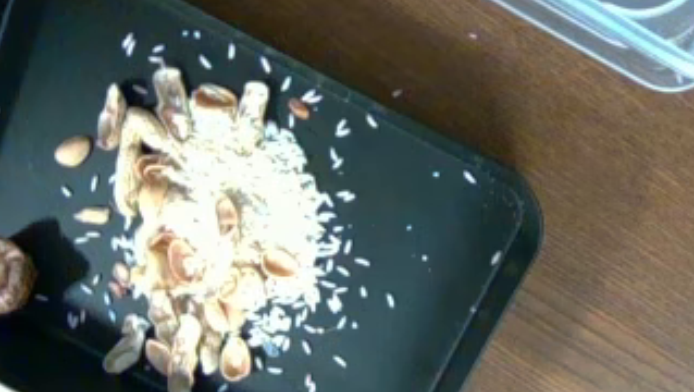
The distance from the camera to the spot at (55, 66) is 0.351 metres.
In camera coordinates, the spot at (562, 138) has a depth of 0.293 metres.
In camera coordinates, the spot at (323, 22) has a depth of 0.318 metres.
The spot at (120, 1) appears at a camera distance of 0.338 metres.
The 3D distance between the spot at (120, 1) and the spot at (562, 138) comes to 0.200 metres.
